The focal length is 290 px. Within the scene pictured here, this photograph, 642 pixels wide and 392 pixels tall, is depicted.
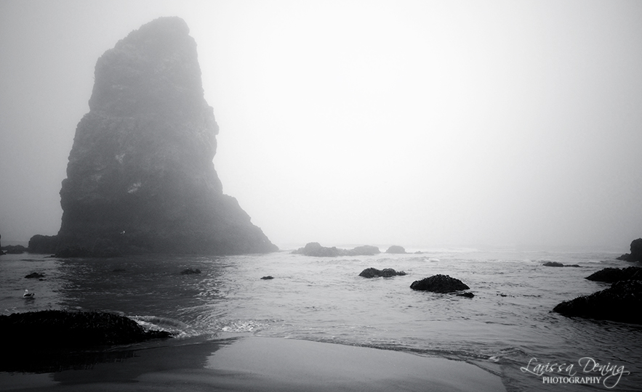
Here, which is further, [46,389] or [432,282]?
[432,282]

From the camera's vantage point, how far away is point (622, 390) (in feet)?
14.2

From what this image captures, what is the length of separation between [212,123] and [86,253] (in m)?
36.4

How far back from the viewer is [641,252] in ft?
122

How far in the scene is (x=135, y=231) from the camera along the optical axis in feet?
160

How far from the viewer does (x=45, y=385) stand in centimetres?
403

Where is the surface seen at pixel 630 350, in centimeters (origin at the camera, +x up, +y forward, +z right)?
(-324, 613, 644)

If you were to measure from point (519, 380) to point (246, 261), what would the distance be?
107 ft

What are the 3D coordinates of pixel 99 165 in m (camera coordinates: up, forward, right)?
(5.30, 50.85, -38.49)

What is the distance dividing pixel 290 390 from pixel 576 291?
16.9 meters

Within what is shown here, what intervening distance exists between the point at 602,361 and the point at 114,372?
28.3ft

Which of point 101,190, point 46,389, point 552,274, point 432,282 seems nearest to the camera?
point 46,389

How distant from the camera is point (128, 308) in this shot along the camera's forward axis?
10.1 m

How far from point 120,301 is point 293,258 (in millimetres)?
30928

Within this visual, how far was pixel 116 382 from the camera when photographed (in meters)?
4.12

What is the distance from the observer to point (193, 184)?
54481 millimetres

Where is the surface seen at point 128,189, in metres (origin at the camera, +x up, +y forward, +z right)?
(0.99, 49.72, -32.68)

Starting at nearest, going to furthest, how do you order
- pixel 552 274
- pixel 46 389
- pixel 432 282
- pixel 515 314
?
pixel 46 389 < pixel 515 314 < pixel 432 282 < pixel 552 274

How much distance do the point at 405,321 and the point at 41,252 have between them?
6513 cm

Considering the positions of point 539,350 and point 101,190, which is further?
point 101,190

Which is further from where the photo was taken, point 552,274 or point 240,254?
point 240,254

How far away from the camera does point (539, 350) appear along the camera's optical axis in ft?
19.9

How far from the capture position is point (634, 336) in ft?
23.6
